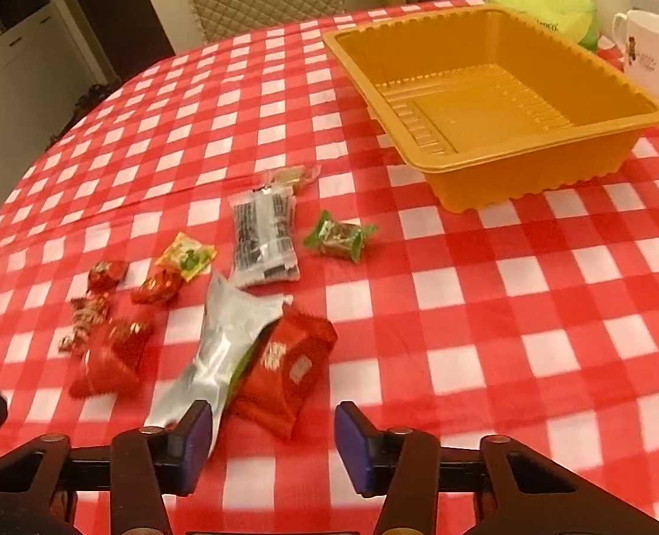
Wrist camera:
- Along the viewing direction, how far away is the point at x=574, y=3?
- 37.4 cm
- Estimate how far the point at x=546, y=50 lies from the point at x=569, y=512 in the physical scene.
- 42.4 cm
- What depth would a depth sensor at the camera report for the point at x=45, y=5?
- 219.1 cm
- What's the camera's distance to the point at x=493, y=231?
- 28.6 cm
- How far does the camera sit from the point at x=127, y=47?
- 276.0 cm
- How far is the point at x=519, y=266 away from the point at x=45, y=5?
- 333.7 cm
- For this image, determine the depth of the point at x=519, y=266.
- 26.4 cm
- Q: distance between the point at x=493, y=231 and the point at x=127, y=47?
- 335.2 cm
